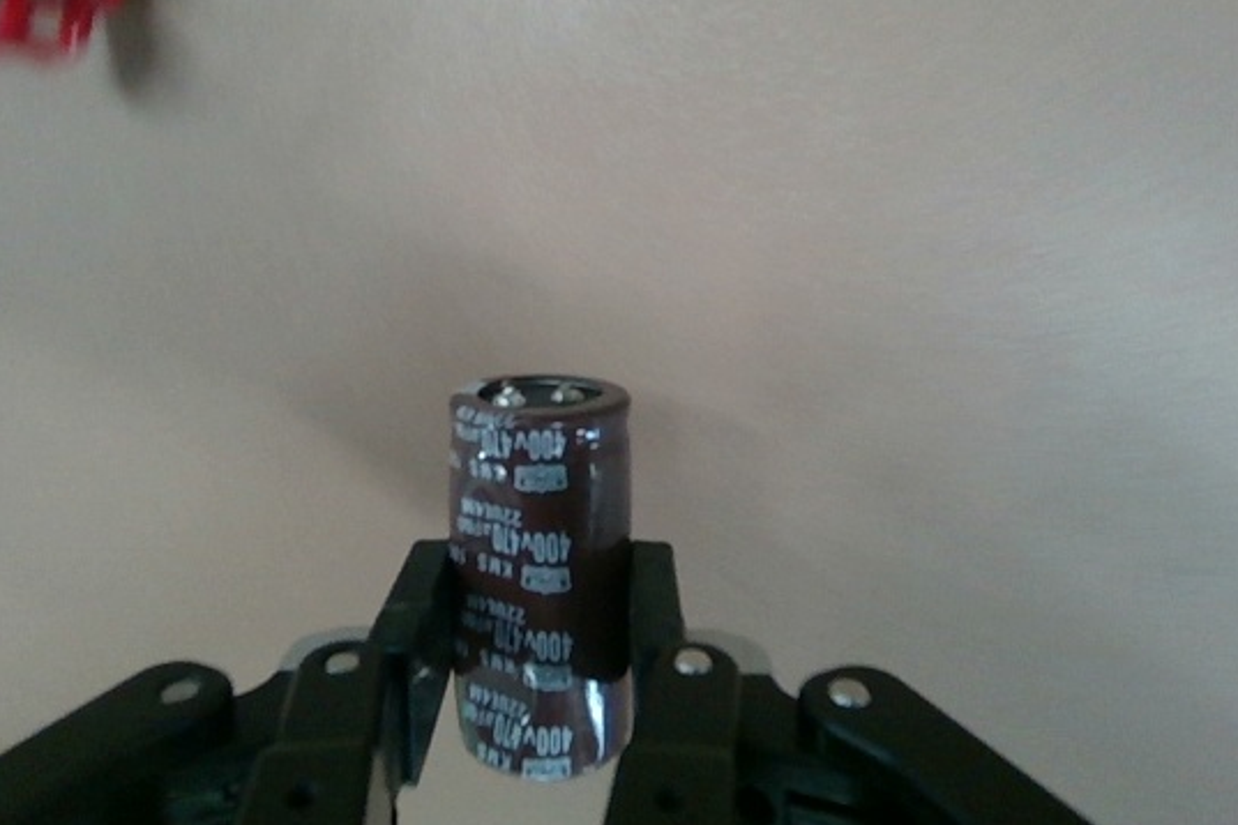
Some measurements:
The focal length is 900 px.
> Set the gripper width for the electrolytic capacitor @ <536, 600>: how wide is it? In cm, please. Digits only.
2.8
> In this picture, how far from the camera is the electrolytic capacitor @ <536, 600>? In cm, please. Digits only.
14.1
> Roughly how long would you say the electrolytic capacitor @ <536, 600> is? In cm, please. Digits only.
6.6
